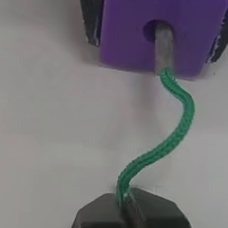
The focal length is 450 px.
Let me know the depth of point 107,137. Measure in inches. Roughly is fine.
It's 4 in away.
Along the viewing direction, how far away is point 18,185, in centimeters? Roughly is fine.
That's 10 cm.
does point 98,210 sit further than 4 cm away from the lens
Yes.
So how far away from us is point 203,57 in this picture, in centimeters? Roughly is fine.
Roughly 12 cm from the viewpoint.
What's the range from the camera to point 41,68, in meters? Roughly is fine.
Maybe 0.12 m.
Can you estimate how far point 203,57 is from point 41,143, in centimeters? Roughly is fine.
I'd say 5 cm.
